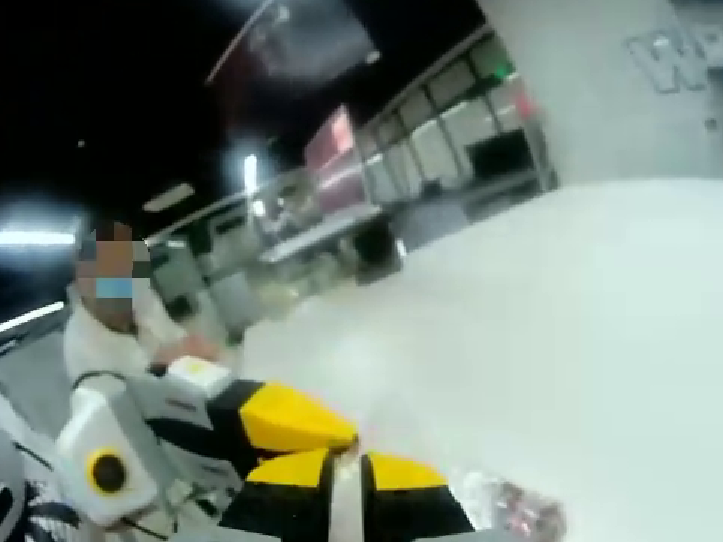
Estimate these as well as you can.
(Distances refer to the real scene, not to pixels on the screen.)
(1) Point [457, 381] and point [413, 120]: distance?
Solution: 494.3 cm
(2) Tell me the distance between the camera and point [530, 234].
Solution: 58.6 cm
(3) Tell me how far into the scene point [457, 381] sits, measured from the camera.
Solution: 24.9 cm
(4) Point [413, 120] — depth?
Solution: 448.9 cm
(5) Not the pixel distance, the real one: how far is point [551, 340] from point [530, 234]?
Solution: 40.8 cm
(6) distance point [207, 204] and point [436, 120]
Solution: 354.0 cm
